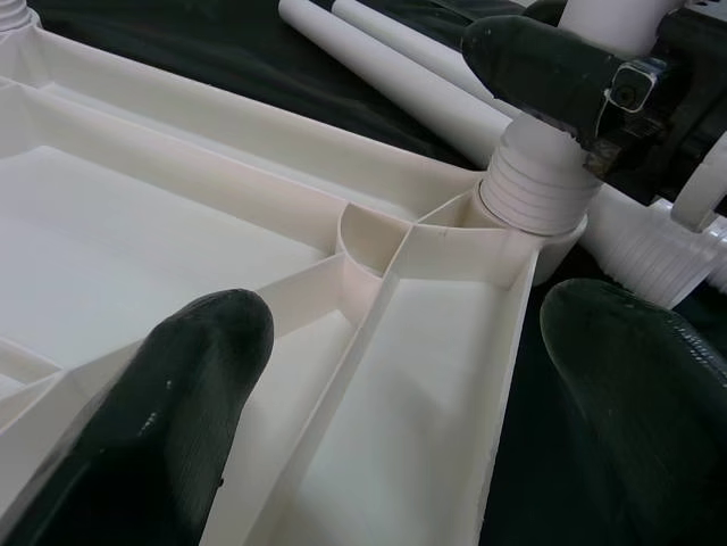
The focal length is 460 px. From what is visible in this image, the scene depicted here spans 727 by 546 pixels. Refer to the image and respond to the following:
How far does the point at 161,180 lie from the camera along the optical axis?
0.763ft

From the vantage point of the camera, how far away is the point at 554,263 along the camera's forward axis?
8.40 inches

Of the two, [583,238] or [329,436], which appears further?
[583,238]

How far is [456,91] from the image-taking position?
306 mm

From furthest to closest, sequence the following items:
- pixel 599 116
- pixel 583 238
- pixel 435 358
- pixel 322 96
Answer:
1. pixel 322 96
2. pixel 583 238
3. pixel 435 358
4. pixel 599 116

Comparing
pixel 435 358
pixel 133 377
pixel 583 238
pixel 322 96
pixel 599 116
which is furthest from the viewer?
pixel 322 96

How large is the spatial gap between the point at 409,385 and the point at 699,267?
152 millimetres

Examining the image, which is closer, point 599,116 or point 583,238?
point 599,116

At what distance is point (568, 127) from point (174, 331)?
12.8cm

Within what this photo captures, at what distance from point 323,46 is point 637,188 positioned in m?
0.301

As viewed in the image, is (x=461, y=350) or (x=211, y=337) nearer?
(x=211, y=337)

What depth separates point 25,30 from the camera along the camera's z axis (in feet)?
0.822

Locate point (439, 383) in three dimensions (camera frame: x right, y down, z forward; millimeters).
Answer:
(28, 42, 168)

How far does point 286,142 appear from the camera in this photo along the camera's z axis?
0.814ft

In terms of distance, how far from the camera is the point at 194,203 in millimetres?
229

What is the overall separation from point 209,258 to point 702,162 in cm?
18.0

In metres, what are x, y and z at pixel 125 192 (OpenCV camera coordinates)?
(-0.119, -0.038, 0.231)

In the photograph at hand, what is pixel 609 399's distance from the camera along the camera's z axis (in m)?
0.078

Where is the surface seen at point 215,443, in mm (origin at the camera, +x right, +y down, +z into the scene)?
(-24, 28, 74)

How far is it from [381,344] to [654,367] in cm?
11.7

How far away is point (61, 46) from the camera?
0.259 meters

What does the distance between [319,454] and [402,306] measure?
2.85 inches

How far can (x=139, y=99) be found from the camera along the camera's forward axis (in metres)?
0.263
